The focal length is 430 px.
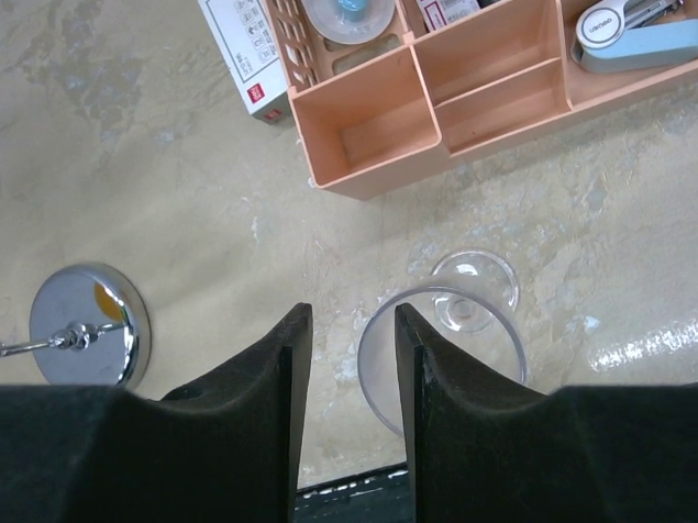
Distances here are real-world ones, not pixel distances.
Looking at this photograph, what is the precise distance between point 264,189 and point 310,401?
19.3 centimetres

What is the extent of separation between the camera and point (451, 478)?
0.224ft

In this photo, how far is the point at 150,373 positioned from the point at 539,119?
421mm

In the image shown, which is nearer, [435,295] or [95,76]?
[435,295]

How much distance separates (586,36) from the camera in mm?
251

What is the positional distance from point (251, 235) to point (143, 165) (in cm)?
13.9

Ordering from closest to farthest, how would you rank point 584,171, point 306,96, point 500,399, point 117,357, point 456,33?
point 500,399 → point 456,33 → point 306,96 → point 584,171 → point 117,357

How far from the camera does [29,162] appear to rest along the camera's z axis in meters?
0.48

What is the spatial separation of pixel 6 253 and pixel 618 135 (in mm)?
618

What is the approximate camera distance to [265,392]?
79mm

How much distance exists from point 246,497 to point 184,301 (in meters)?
0.38

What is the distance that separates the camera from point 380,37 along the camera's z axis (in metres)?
0.34

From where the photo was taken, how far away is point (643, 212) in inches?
11.56

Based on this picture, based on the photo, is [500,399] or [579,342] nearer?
[500,399]

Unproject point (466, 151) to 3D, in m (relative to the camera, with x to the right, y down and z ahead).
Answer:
(0.079, -0.074, 0.290)

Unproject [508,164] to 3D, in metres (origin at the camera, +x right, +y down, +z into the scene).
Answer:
(0.119, -0.073, 0.321)

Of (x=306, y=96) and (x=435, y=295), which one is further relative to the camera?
(x=435, y=295)

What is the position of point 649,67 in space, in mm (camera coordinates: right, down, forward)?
(185, -120, 261)

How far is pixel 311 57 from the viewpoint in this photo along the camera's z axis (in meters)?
0.34

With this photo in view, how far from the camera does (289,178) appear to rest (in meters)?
0.38

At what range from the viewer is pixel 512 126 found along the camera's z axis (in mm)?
313

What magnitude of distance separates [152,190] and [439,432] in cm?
41.9

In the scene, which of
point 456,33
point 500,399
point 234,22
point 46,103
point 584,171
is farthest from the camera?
point 46,103
